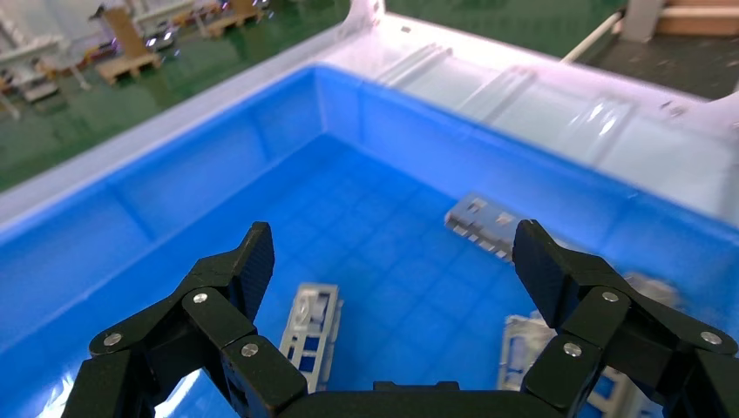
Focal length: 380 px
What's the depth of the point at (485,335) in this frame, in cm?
24.4 cm.

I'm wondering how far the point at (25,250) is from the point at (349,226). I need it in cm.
21.9 cm.

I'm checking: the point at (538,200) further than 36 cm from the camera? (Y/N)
N.

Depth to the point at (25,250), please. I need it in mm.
245 mm.

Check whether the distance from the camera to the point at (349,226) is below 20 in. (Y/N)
Y.

